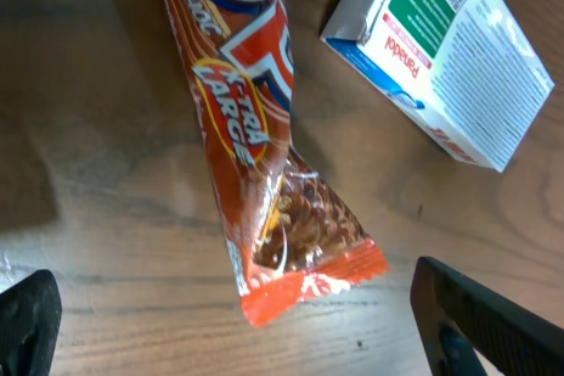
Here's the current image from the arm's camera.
**Question:** What about the box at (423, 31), within 7 inches of the jaw tips?
**Answer:** yep

**Question:** How far is the packet at (305, 253) from me, looking through this camera?
**Answer:** 5.0 inches

**Question:** Determine if the packet at (305, 253) is positioned left of the end effector.
**Answer:** nope

